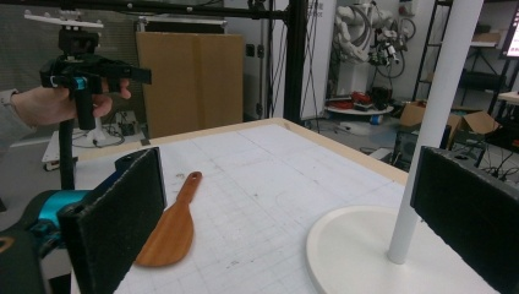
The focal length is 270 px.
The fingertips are 19.6 cm off the table.
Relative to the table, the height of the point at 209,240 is 0.0 cm.
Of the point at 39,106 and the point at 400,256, the point at 400,256 is lower.
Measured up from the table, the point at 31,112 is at 14.0 cm.
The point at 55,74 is 19.5 cm above the table.
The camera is 24.5 cm above the table.
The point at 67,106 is 14.5 cm above the table.
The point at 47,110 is 14.2 cm above the table.
